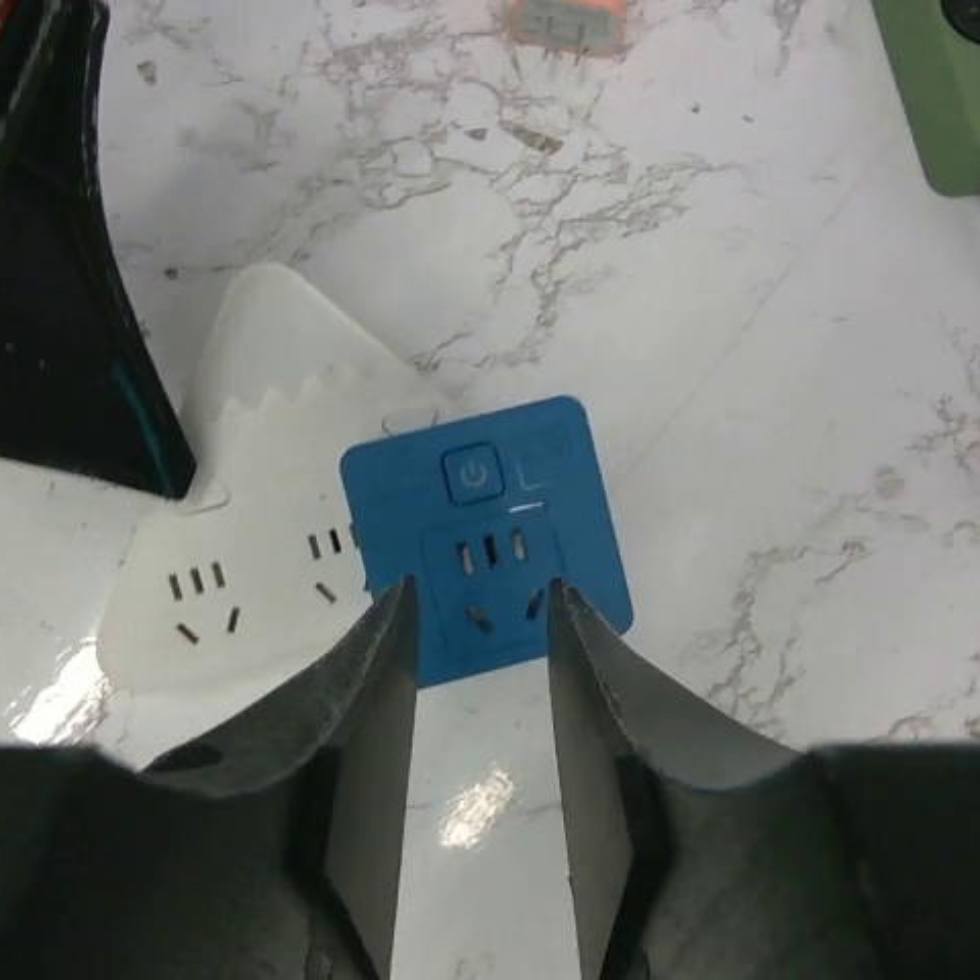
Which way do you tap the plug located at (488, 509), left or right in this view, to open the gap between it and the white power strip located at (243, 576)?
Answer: right
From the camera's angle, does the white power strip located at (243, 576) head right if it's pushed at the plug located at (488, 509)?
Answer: yes
